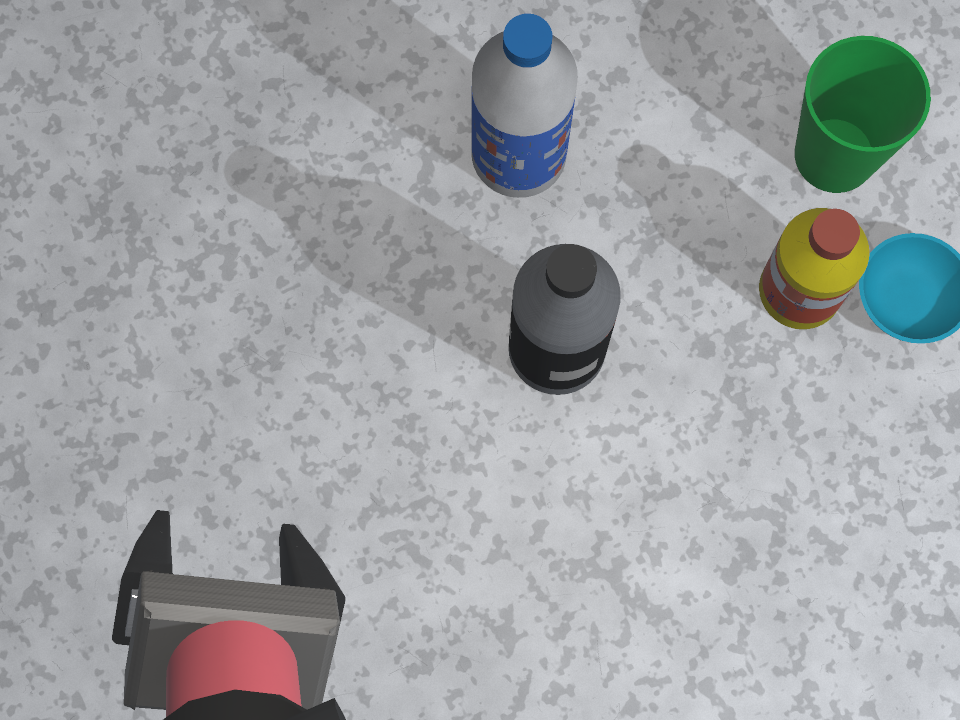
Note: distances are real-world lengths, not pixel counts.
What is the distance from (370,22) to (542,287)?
31.4cm

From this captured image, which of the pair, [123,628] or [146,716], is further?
[146,716]

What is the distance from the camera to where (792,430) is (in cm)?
118.9

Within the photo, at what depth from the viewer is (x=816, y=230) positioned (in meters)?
1.100

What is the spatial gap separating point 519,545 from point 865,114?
39.0 centimetres

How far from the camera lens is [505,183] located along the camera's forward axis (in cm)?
121.0

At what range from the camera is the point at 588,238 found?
122.5cm

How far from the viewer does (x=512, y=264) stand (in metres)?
1.219

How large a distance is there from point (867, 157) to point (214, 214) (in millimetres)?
450

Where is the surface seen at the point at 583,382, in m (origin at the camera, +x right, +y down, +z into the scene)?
(0.070, 0.015, 1.179)

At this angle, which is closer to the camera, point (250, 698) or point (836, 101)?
point (250, 698)

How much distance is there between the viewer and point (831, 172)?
3.906ft

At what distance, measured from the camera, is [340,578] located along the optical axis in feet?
3.806

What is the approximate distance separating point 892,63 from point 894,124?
5.0 cm

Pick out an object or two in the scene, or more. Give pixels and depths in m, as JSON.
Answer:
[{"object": "bowl", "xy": [913, 288], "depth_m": 1.213}, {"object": "cup", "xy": [858, 110], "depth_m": 1.227}]

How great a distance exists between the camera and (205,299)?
3.973ft

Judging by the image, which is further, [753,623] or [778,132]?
[778,132]

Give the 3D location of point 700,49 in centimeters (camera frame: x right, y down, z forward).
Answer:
(16.0, -22.5, 126.4)
